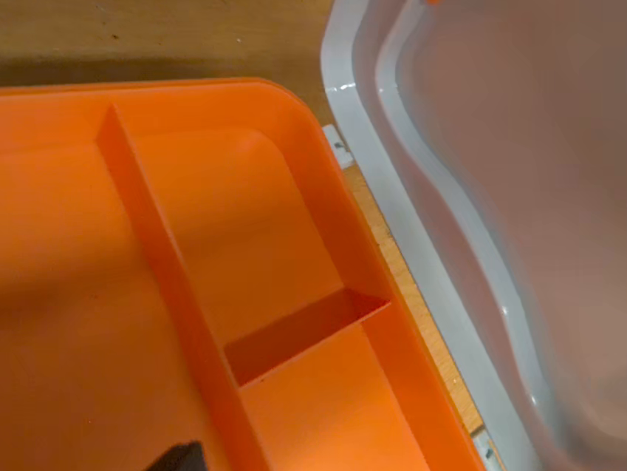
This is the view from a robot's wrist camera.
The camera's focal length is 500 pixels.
The orange tray at (12,274) appears at a camera distance of 18 centimeters.
The camera is separated from the surface at (5,301) by 17 centimeters.
As the crow flies, the surface at (398,181) to the orange tray at (12,274) is 14 centimeters.
Between the surface at (464,248) and the surface at (94,49), the one that lies farther from the camera is the surface at (94,49).
The estimated distance from the surface at (16,279) to the surface at (100,214) is 3 centimeters.
The estimated depth of the surface at (100,214) from the camera is 19 centimeters.
Of the surface at (16,279) and the surface at (398,181), the one in front from the camera's view is the surface at (16,279).
Seen from the camera, the surface at (81,264) lies at a depth of 19 centimeters.
